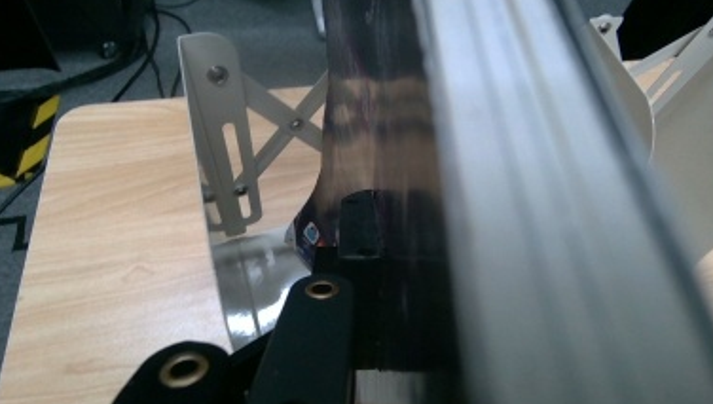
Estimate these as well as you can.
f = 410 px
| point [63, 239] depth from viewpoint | 30 centimeters |
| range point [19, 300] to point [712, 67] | 49 centimeters |
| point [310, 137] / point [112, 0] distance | 130 centimeters |
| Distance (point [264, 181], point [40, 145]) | 109 centimeters |
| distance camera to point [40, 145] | 109 centimeters |
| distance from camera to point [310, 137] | 26 centimeters |
